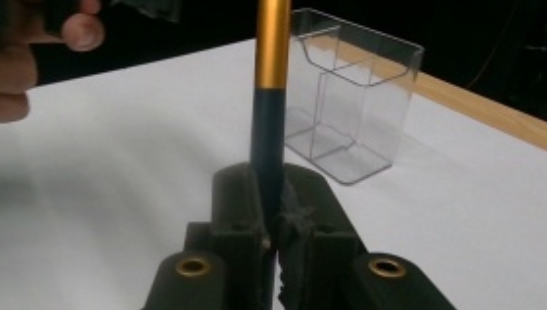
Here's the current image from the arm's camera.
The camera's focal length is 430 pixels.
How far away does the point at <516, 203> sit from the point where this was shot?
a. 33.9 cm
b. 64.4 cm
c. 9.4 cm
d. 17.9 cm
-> a.
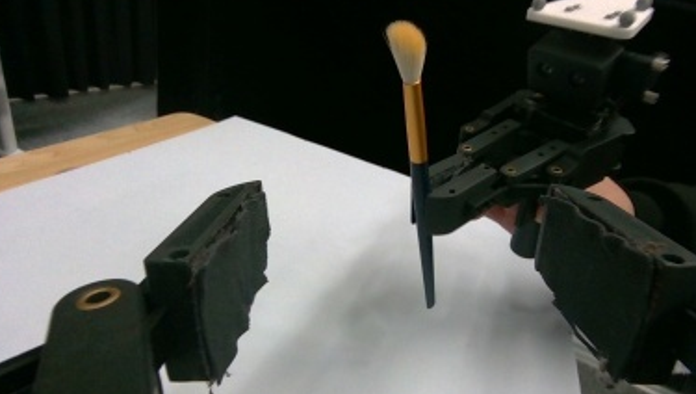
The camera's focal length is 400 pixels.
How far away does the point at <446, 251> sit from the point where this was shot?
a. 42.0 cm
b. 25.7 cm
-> a.
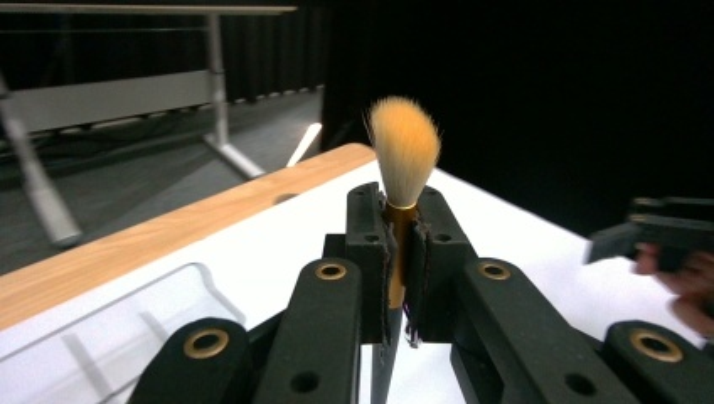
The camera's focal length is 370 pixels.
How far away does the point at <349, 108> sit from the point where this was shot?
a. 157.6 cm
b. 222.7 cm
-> a.
